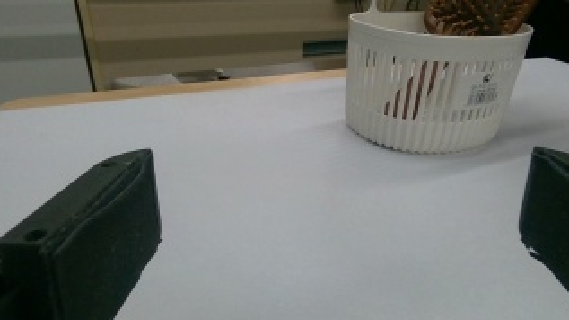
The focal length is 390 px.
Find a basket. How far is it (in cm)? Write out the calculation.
Pixel: (437, 87)
Edges: (348, 30), (514, 84)
Size in the image = sqrt((514 - 348)**2 + (84 - 30)**2) = 175 px
Physical size ~ 14.5 cm
Depth = focal length * physical size / size in the image = 390 * 14.5 / 175 = 32.3 cm
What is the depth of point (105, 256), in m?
0.071
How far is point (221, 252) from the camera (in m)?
0.220
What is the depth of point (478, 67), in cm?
29.6
